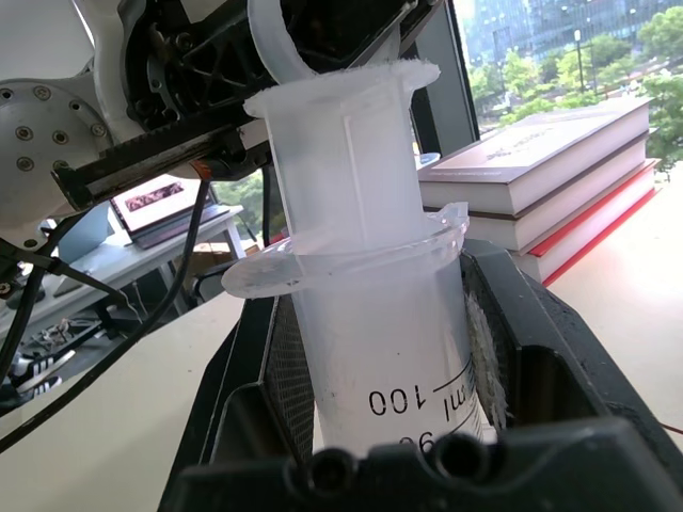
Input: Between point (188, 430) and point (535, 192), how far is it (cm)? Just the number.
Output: 43.6
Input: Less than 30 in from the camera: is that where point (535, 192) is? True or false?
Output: true
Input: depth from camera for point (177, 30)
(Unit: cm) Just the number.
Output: 11.2
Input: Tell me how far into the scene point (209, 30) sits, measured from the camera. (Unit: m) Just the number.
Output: 0.107
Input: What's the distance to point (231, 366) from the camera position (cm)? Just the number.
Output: 6.8
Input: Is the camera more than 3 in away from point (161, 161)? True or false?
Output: true
